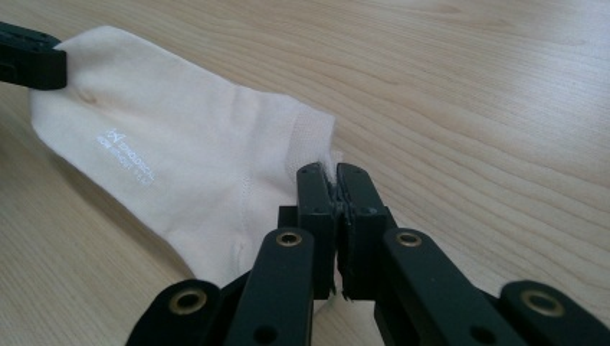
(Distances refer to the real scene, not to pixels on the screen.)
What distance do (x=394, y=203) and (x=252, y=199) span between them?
2.97 inches

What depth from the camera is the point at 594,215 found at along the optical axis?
144mm

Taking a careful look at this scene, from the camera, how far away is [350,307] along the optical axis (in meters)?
0.135

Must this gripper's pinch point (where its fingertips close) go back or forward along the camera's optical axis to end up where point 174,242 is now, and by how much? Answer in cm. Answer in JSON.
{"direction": "forward", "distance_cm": 2.2}

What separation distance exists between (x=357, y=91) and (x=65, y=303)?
19.8cm

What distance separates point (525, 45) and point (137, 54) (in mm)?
244

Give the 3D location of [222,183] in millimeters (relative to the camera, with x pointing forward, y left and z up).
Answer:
(136, 35, -4)

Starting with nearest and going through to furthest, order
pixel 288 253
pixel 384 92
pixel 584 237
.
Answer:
pixel 288 253, pixel 584 237, pixel 384 92

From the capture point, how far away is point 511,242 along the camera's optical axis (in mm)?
142

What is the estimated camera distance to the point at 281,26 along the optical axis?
25.2cm

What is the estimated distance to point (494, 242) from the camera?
143 mm

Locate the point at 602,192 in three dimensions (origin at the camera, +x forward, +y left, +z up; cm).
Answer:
(15.0, -14.4, -0.9)

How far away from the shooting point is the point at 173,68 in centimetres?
17.2

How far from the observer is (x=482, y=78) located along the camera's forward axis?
0.648 ft

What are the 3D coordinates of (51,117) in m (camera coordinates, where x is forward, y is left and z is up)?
(0.166, 0.135, 0.030)

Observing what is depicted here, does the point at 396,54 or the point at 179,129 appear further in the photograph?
the point at 396,54

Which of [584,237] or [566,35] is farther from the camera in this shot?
[566,35]

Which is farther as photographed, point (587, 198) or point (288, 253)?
point (587, 198)

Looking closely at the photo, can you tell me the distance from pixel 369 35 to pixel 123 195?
0.196m

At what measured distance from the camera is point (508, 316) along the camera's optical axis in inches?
2.20

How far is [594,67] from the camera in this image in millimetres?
191

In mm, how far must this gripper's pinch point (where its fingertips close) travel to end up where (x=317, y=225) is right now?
36

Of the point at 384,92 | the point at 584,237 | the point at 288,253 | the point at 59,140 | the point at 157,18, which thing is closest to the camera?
the point at 288,253

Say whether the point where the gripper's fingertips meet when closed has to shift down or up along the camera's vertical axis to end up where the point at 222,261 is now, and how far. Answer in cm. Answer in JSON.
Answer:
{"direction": "down", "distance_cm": 2.6}

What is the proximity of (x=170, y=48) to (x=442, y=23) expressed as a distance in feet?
0.699

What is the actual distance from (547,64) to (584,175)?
0.083 metres

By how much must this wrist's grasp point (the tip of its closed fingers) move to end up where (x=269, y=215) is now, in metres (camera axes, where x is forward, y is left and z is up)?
(0.008, 0.022, -0.008)
